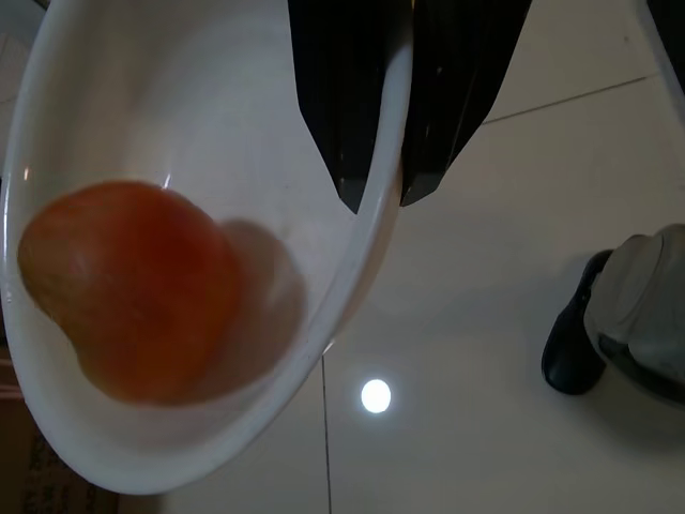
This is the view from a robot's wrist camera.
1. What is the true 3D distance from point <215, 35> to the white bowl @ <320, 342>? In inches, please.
5.0 inches
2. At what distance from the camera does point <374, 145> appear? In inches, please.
2.9 inches
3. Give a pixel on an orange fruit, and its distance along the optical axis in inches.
<127, 289>, 4.3 inches
